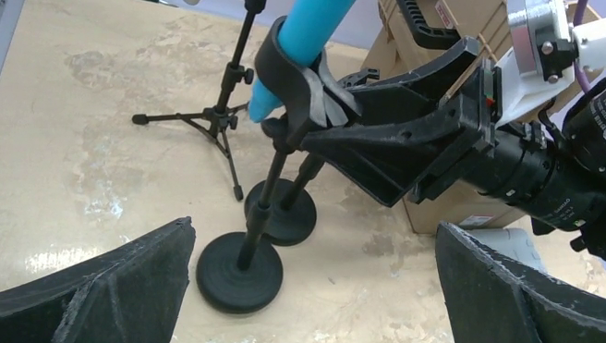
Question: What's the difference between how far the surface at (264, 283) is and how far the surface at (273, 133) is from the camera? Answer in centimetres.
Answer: ~20.9 cm

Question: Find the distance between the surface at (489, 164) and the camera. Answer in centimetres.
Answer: ~25.0 cm

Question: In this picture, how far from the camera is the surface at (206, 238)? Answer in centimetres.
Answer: ~54.2 cm

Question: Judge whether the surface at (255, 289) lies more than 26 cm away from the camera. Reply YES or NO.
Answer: YES

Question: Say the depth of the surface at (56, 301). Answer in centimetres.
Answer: ~7.8 cm

